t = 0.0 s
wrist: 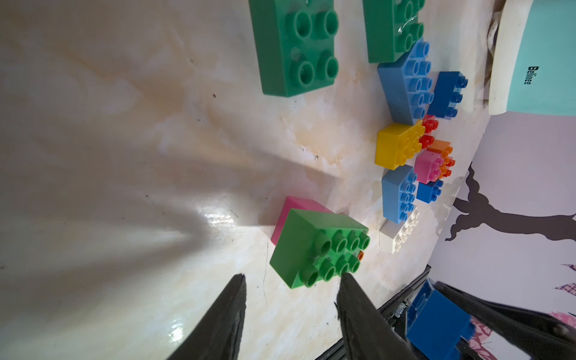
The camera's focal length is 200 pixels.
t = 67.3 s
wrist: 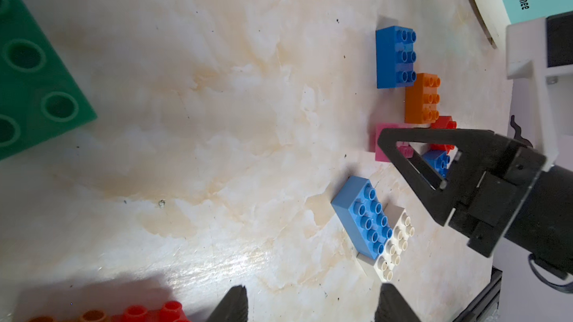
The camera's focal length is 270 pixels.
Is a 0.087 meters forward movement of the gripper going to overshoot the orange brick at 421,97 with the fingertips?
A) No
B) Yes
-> A) No
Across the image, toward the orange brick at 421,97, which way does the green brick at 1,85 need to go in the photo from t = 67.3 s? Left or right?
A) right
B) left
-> A) right
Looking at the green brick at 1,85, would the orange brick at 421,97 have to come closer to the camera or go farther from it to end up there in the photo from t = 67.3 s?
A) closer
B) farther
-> A) closer
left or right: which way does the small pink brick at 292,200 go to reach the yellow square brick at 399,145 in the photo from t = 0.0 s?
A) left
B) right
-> B) right
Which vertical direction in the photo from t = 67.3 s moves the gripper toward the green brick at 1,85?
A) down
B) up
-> B) up
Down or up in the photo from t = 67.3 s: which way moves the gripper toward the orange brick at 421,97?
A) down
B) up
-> B) up
